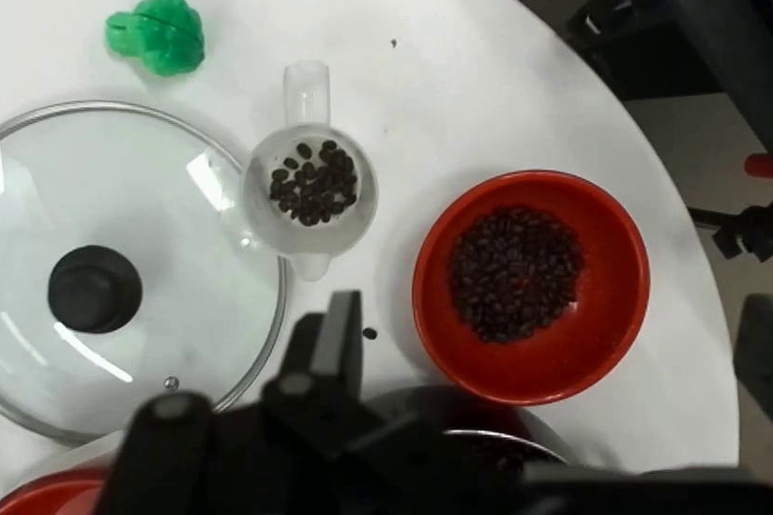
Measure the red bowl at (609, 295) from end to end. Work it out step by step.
Real span ≈ 17.0 cm
Endpoints: (413, 288), (649, 288)
Span in the image = 649 − 413 = 236 px
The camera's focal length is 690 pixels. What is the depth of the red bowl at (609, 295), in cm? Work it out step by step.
Depth = focal length × real span ÷ span in the image = 690 × 17.0 ÷ 236 = 49.7 cm
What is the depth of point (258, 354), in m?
0.51
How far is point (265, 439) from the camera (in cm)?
11.1
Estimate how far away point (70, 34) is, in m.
0.47
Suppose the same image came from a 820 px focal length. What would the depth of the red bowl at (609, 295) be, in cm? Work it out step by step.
Depth = focal length × real span ÷ span in the image = 820 × 17.0 ÷ 236 = 59.1 cm
